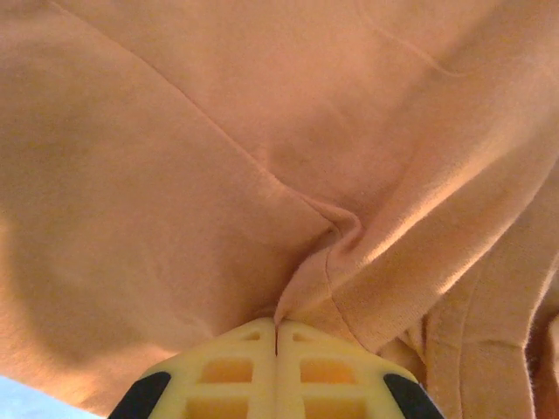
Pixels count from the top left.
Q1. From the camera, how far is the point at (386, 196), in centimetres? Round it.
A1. 10 centimetres

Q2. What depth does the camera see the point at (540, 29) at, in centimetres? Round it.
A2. 9 centimetres

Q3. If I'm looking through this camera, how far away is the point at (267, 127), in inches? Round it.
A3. 4 inches

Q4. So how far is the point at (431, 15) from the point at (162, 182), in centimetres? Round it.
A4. 9 centimetres

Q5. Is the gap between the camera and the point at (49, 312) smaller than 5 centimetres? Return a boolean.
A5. False

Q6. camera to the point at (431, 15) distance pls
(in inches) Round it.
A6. 4 inches

